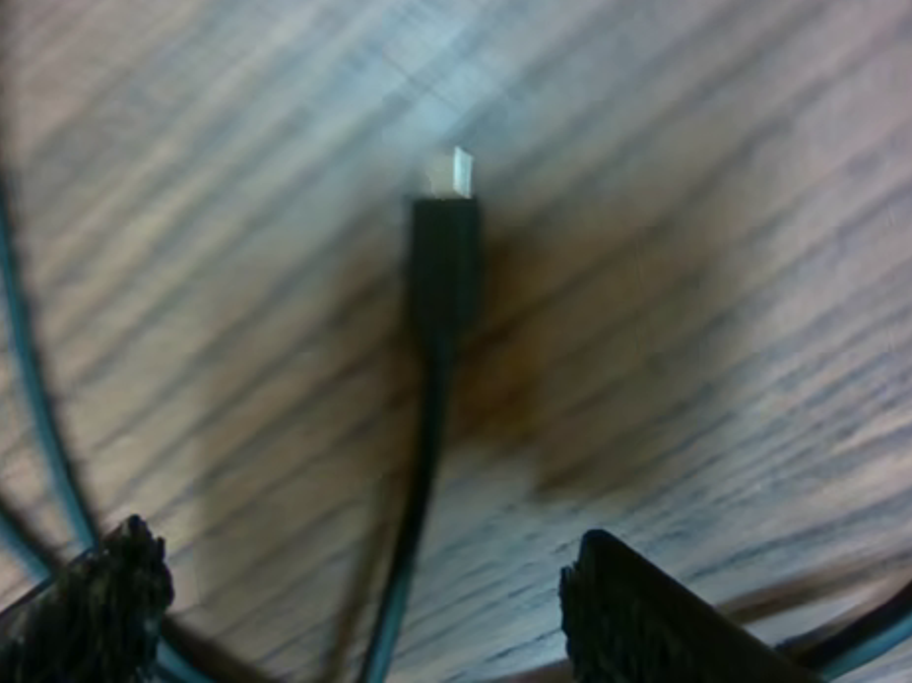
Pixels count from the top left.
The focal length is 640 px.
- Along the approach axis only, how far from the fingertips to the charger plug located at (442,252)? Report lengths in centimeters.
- Looks like 2.7 centimeters.
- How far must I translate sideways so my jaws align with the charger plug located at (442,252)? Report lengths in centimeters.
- I'd say 1.1 centimeters right.
